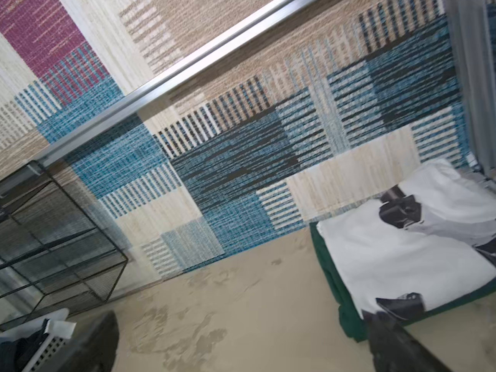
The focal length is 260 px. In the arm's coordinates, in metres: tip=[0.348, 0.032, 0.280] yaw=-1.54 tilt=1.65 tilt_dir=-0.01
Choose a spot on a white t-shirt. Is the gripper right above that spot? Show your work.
White t-shirt: at (410, 259)
Spot straight below the gripper: below the image
Gap right in the image ≈ 0.130 m
Gap up in the image ≈ 0.203 m
Image right, in the arm's axes = (cos(yaw), sin(yaw)) = (cos(-1.54), sin(-1.54)) = (0.031, -1.000)
Image up, in the arm's axes = (-sin(yaw), cos(yaw)) = (1.000, 0.031)
Move = gap right × image right + gap up × image up = 0.130 × (0.031, -1.000) + 0.203 × (1.000, 0.031) = (0.207, -0.124) m
Goal = tip + move = (0.348, 0.032) + (0.207, -0.124) = (0.555, -0.092) m
Distance to move = √(0.207² + (-0.124)²) = 0.241 m
Lined up (within 0.02 m)? 0.241 ≥ 0.02, so no
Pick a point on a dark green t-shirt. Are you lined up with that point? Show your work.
Dark green t-shirt: at (347, 319)
Spot straight below the gripper: below the image
Gap right in the image ≈ 0.028 m
Gap up in the image ≈ 0.181 m
Image right, in the arm's axes = (cos(yaw), sin(yaw)) = (cos(-1.54), sin(-1.54)) = (0.031, -1.000)
Image up, in the arm's axes = (-sin(yaw), cos(yaw)) = (1.000, 0.031)
Move = gap right × image right + gap up × image up = 0.028 × (0.031, -1.000) + 0.181 × (1.000, 0.031) = (0.182, -0.022) m
Goal = tip + move = (0.348, 0.032) + (0.182, -0.022) = (0.530, 0.010) m
Distance to move = √(0.182² + (-0.022)²) = 0.183 m
Lined up (within 0.02 m)? 0.183 ≥ 0.02, so no
